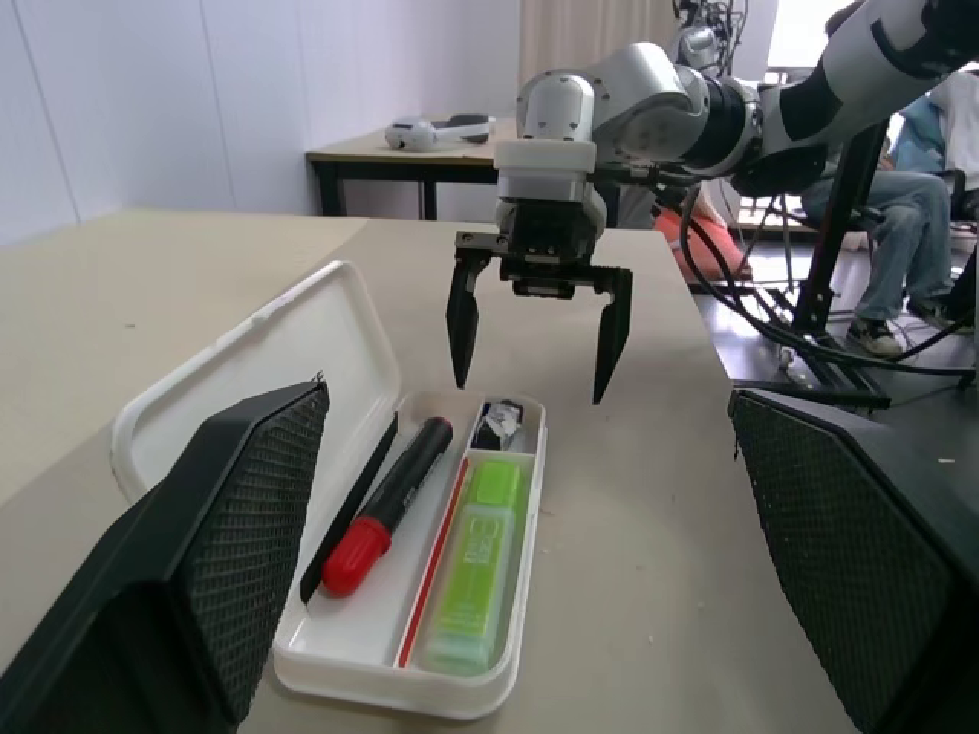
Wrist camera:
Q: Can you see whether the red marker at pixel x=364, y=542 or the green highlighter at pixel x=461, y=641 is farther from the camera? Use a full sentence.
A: Seen from the camera, of the red marker at pixel x=364, y=542 and the green highlighter at pixel x=461, y=641 the further one is the red marker.
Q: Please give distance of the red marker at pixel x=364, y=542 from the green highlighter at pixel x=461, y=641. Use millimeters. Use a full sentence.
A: The direct distance between the red marker at pixel x=364, y=542 and the green highlighter at pixel x=461, y=641 works out to 59 millimeters.
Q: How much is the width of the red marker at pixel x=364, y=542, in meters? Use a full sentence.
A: The red marker at pixel x=364, y=542 measures 0.017 meters across.
